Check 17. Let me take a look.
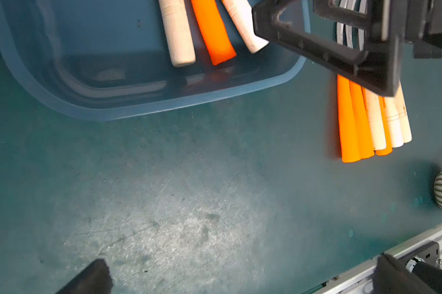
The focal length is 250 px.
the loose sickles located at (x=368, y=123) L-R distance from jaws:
203 mm to the right
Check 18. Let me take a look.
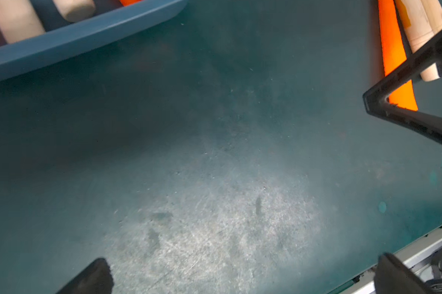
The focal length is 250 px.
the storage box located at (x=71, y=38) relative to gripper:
90 mm to the left, then 71 mm up, then 85 mm forward
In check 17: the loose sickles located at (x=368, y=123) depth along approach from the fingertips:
287 mm
